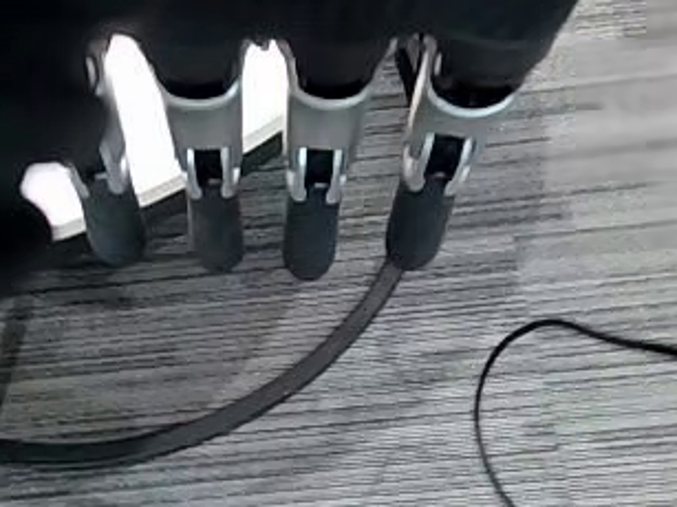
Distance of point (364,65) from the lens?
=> 6 inches
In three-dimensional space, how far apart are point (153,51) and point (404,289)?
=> 18 inches
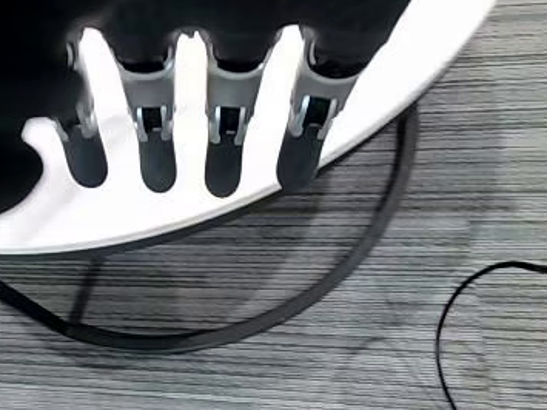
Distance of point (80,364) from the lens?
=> 21 inches
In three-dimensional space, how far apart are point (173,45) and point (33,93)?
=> 3 inches
